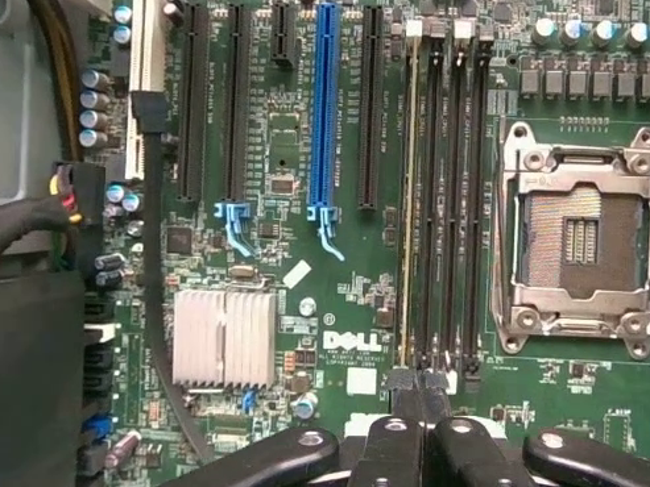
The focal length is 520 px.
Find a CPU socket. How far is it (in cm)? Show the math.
Pixel: (583, 217)
Edge pixels: (578, 336), (586, 147)
Size in pixels = sqrt((586 - 578)^2 + (336 - 147)^2) = 189 px
Real size: about 8.3 cm
Depth = focal length * real size / size in pixels = 520 * 8.3 / 189 = 22.8 cm
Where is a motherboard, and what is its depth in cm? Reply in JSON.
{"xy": [425, 112], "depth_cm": 23.3}
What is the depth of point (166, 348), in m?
0.240
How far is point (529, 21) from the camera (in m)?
0.233
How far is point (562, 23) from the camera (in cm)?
23.2
